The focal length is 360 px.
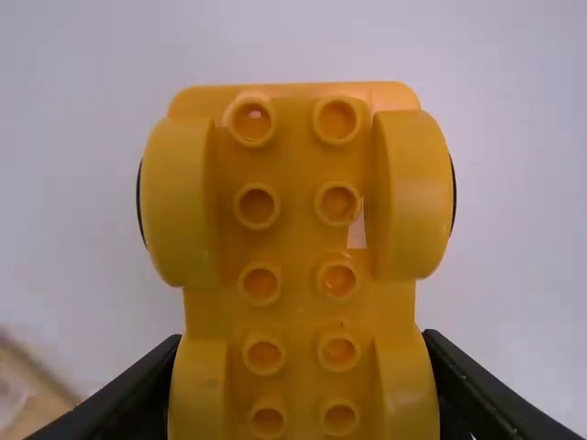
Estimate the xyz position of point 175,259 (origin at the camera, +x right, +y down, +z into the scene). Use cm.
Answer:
(-2.4, 0.7, 6.9)

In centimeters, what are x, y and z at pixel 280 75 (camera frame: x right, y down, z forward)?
(-1.3, -9.0, 21.7)

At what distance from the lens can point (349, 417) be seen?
80 mm

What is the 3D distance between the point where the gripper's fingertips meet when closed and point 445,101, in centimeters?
18.2

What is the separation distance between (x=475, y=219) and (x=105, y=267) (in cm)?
24.5

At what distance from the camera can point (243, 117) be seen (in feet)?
0.240

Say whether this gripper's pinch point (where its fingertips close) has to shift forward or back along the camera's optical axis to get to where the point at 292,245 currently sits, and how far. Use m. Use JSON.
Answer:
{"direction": "back", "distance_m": 0.018}

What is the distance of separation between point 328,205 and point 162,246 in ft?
0.110

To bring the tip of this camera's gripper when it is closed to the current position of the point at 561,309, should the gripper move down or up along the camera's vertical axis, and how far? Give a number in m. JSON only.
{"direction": "down", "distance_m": 0.021}

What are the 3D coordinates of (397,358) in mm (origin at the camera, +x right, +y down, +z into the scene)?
(20, 29, 75)

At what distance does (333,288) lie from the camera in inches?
3.04

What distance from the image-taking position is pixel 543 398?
0.237m

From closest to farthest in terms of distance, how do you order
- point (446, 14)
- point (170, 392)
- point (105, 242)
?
point (170, 392)
point (446, 14)
point (105, 242)

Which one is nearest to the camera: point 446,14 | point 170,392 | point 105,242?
point 170,392

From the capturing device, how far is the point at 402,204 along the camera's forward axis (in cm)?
6.6

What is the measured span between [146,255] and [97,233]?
3.6 centimetres

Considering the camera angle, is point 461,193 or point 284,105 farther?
point 461,193

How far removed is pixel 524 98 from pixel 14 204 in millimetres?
334

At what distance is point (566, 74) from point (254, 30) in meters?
0.185

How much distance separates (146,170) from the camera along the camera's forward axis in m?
0.065

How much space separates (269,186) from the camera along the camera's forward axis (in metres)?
0.072

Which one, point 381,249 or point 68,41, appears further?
point 68,41

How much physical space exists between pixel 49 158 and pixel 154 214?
0.731 feet

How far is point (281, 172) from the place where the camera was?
74 millimetres

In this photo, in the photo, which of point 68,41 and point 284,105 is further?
point 68,41

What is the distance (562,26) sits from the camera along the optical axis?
0.667ft

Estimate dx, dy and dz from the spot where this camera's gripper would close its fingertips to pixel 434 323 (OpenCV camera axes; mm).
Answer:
(87, 31, 139)
